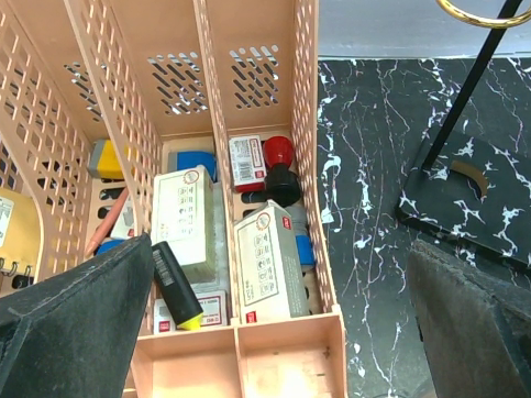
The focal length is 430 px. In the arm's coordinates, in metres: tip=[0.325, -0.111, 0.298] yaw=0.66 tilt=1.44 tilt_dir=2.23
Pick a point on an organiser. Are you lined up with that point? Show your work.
Organiser: at (161, 42)
Spot straight below the gripper: (274, 386)
Error right in the image ≈ -0.114 m
Error up in the image ≈ 0.273 m
Image right, in the arm's axes = (cos(yaw), sin(yaw)) = (cos(0.66), sin(0.66)) = (0.790, 0.613)
Image up, in the arm's axes = (-sin(yaw), cos(yaw)) = (-0.613, 0.790)
Move = error right · image right + error up · image up = -0.114 · (0.790, 0.613) + 0.273 · (-0.613, 0.790) = (-0.257, 0.146) m
Target = tip + move = (0.325, -0.111) + (-0.257, 0.146) = (0.068, 0.035) m
Distance to move = √((-0.257)² + 0.146²) = 0.296 m
Lined up (within 0.02 m)? 0.296 ≥ 0.02, so no
